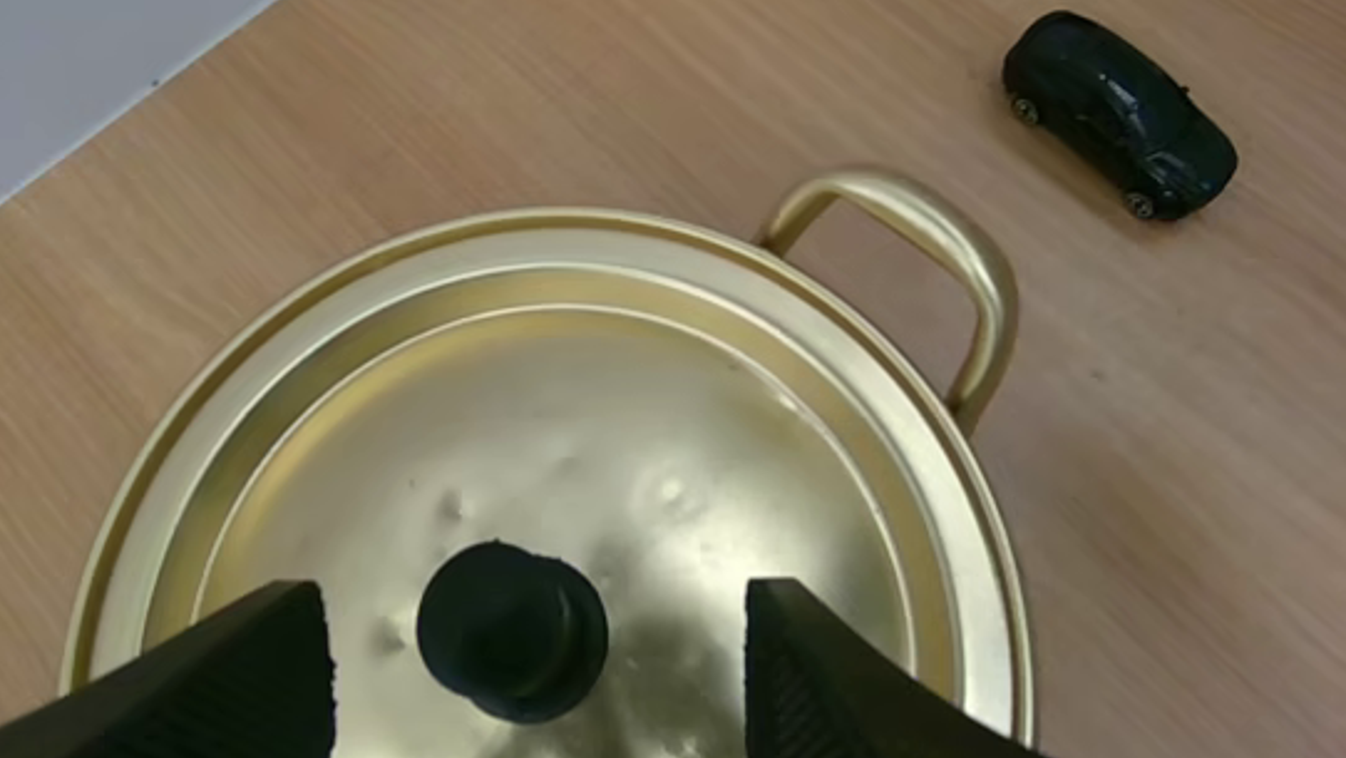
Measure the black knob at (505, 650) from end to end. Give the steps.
True size ≈ 2.7 cm
Edge pixels: (485, 712), (537, 556)
Size in the image = √((537 - 485)² + (712 - 556)²) = 164 px
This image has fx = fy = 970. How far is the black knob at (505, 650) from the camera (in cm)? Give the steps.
Depth = focal length × true size / size in the image = 970 × 2.7 / 164 = 16.0 cm
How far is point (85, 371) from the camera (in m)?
0.28
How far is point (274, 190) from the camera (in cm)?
29.8
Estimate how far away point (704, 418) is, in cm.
18.6
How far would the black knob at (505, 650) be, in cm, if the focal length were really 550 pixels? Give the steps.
Depth = focal length × true size / size in the image = 550 × 2.7 / 164 = 9.1 cm
